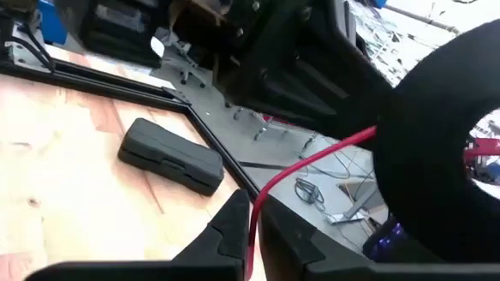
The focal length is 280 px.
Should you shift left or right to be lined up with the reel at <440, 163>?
right
